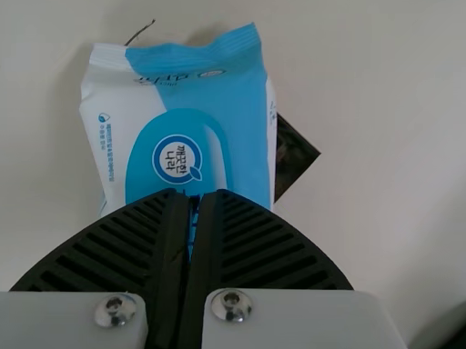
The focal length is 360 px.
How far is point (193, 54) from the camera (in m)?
0.157
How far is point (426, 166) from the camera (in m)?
0.198
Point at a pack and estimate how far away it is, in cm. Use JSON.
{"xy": [193, 128], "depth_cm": 13.9}
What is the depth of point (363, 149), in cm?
19.5
